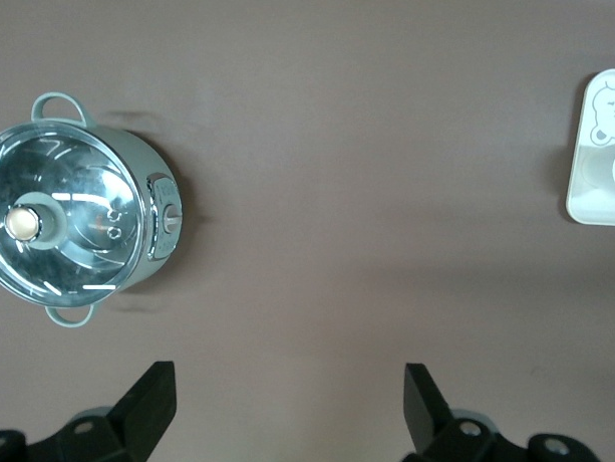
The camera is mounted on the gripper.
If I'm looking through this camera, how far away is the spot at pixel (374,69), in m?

Somewhere near 0.57 metres.

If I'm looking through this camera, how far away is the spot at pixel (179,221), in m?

Somewhere near 0.56 metres.

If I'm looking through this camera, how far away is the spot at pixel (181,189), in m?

Somewhere near 0.62 metres.

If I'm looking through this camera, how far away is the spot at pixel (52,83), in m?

Somewhere near 0.61 metres.

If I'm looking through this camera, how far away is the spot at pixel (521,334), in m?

Somewhere near 0.62 metres.

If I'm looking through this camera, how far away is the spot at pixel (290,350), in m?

Somewhere near 0.65 metres.

